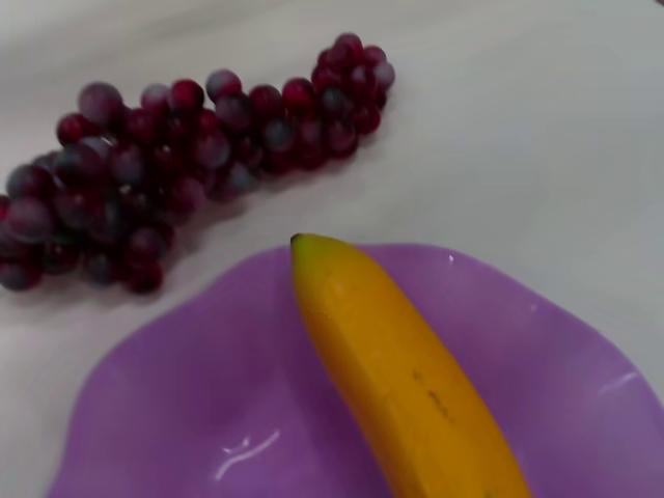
I'd like the distance from the camera to point x=163, y=155. I need it in inches. No need to be exact. I'd estimate 11 inches.
What's the depth of point x=106, y=74 in this frame in inches? No need to be exact. About 15 inches.
Point x=616, y=146 or point x=103, y=173: which one is nearer the camera? Point x=103, y=173 sits closer.
How far off is point x=415, y=266 from whoever took this picture in inches? No need to be exact. The depth is 10 inches.
